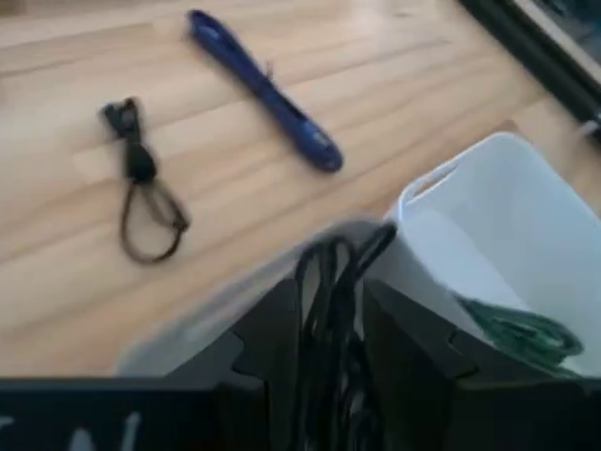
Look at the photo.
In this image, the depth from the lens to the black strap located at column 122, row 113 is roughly 244 mm.
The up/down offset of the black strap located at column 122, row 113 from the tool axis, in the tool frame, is 38 mm up.
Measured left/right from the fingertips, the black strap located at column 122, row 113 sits 116 mm to the left.
